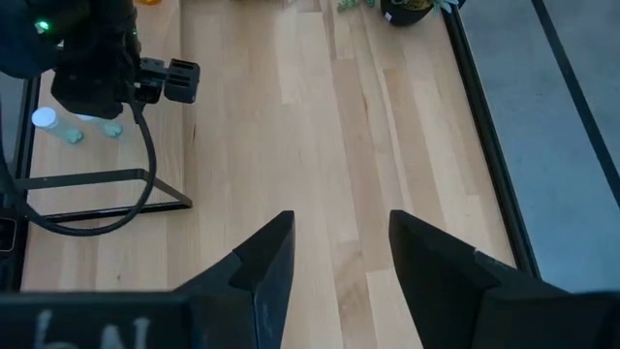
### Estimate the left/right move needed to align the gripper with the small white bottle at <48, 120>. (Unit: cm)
left by 32.6 centimeters

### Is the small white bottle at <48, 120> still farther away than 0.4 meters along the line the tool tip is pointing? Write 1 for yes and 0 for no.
0

